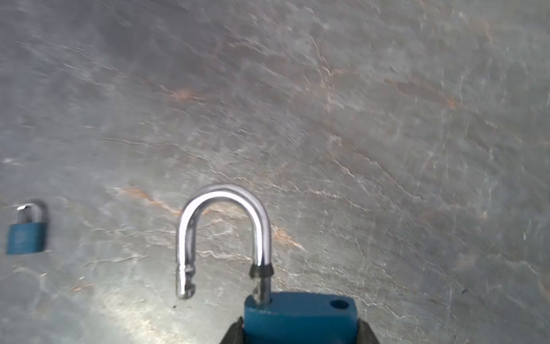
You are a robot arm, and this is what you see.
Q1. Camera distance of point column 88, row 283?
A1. Roughly 0.242 m

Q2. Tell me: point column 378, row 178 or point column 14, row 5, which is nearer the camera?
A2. Point column 378, row 178

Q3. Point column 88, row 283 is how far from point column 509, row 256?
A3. Roughly 0.370 m

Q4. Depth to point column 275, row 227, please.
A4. Roughly 0.240 m

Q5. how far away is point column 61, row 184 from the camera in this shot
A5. Roughly 0.268 m

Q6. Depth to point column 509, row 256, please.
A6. Roughly 0.217 m

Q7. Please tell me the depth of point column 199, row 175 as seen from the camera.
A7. Roughly 0.259 m

